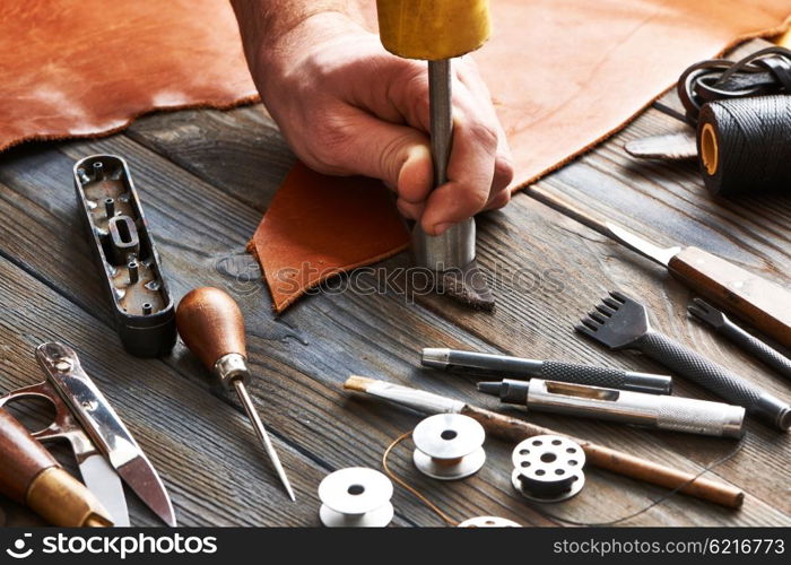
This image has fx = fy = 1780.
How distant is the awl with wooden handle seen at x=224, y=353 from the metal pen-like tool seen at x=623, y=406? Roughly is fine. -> 162 millimeters
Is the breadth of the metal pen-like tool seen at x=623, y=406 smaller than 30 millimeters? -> yes
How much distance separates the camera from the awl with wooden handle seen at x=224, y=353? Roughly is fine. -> 724 millimeters
